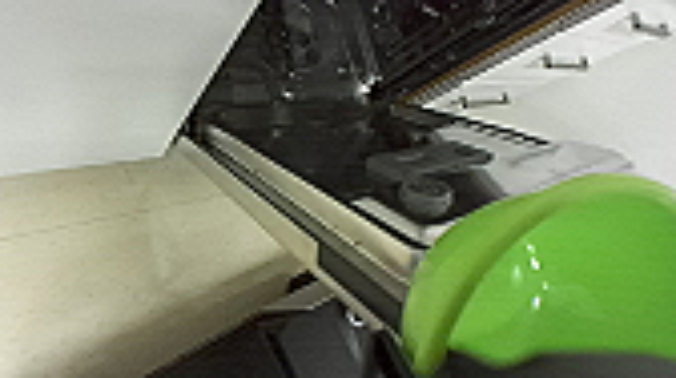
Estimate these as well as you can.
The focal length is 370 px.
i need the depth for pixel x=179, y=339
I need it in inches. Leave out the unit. 32.8
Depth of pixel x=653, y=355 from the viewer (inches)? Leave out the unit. 5.3
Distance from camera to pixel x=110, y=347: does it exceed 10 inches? yes
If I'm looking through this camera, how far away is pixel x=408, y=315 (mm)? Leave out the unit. 125
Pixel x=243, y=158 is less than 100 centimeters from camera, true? yes
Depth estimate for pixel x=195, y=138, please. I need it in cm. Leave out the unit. 66.0
